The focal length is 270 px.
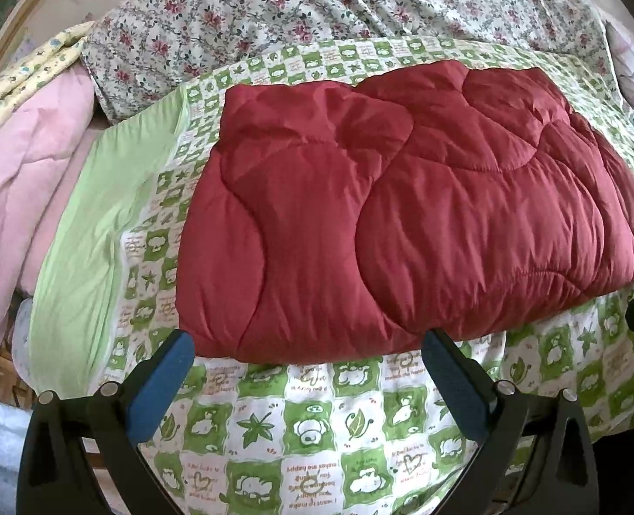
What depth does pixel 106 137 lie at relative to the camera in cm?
50.8

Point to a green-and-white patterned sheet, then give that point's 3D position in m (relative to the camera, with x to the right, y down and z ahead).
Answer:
[312, 430], at (-0.002, 0.123, 0.164)

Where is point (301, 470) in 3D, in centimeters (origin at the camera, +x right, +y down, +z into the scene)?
(-0.9, 14.2, 13.8)

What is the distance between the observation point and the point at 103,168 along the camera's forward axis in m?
0.475

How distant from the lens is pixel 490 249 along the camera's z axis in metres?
0.131

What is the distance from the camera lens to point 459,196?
0.145 metres

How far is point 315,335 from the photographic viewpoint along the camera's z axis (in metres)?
0.155

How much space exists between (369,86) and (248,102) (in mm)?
133

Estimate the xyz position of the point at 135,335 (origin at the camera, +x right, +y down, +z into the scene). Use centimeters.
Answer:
(-20.8, 9.1, 24.9)

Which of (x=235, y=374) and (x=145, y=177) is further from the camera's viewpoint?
(x=145, y=177)

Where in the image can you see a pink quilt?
(15, 194)

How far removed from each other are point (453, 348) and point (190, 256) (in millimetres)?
181

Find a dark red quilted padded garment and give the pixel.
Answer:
(399, 211)

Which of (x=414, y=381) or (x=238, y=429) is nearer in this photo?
(x=238, y=429)

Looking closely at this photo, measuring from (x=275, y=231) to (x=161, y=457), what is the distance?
0.211 metres

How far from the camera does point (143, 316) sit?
0.853ft

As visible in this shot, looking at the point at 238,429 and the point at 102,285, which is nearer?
the point at 238,429

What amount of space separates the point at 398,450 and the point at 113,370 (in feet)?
0.992

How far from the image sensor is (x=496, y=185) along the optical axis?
0.141 meters

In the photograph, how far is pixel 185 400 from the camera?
188mm
